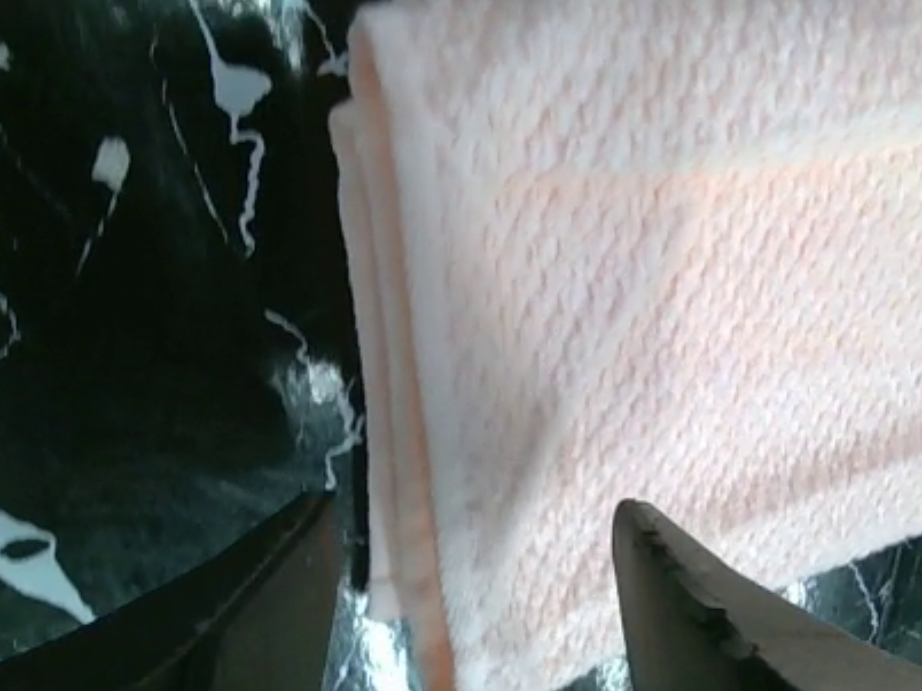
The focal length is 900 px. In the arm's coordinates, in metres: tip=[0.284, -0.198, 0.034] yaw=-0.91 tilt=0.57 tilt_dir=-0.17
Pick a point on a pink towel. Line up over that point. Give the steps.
Pink towel: pixel (808, 251)
Where the gripper would land: (458, 504)
Error right in the image ≈ 0.072 m
Error up in the image ≈ 0.035 m
Image right, in the arm's axes = (cos(yaw), sin(yaw)) = (cos(-0.91), sin(-0.91)) = (0.614, -0.790)
Image up, in the arm's axes = (-sin(yaw), cos(yaw)) = (0.790, 0.614)
Move = error right · image right + error up · image up = 0.072 · (0.614, -0.790) + 0.035 · (0.790, 0.614) = (0.072, -0.035) m
New position = tip + move = (0.284, -0.198) + (0.072, -0.035) = (0.356, -0.233) m
Length of the move = √(0.072² + (-0.035)²) = 0.080 m
Already lined up (within 0.02 m)? 0.080 ≥ 0.02, so no
